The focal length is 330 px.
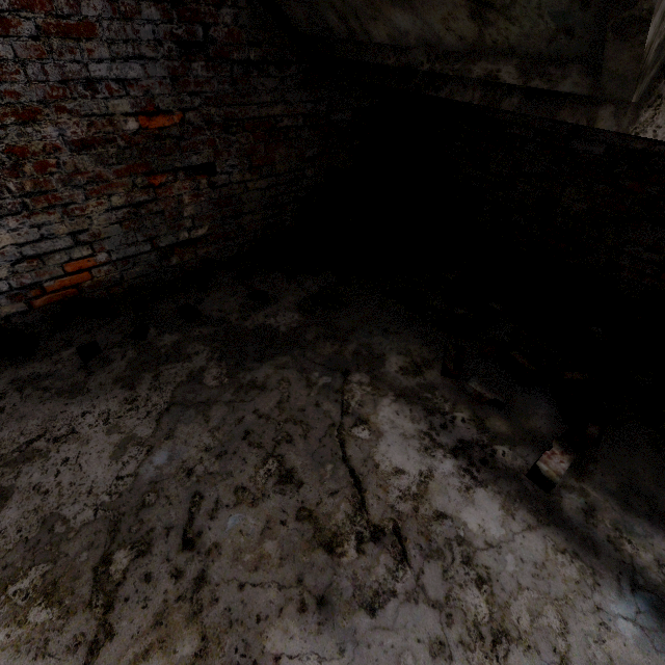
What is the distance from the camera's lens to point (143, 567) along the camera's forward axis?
1.45 metres

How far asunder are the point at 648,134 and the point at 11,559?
3.43 m

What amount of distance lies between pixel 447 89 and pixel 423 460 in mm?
2280

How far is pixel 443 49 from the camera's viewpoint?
6.04 ft

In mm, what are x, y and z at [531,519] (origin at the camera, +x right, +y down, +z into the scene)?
(1011, 948, 1689)

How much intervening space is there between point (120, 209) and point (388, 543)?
2797mm

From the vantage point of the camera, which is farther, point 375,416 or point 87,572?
point 375,416

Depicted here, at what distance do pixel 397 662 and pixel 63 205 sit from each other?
310 centimetres

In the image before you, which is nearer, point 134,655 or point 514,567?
point 134,655

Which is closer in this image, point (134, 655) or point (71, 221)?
point (134, 655)

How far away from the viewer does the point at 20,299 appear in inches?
92.7

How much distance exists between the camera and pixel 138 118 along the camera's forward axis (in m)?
2.25

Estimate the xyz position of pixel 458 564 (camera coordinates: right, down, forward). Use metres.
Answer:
(0.58, 1.07, 1.53)

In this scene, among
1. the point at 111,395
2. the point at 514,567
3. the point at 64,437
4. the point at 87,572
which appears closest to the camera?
the point at 87,572

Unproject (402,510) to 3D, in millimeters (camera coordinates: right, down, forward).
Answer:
(355, 902, 1684)

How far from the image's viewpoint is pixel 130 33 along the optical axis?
200 centimetres

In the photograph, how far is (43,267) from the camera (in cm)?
234

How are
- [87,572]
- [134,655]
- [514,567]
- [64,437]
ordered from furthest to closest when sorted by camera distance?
[64,437]
[514,567]
[87,572]
[134,655]

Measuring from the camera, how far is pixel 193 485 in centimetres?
171

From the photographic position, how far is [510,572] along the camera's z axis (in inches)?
59.7

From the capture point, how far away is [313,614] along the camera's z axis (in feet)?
4.49

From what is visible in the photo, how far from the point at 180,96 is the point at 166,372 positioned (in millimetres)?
1933

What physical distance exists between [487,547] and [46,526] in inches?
81.6
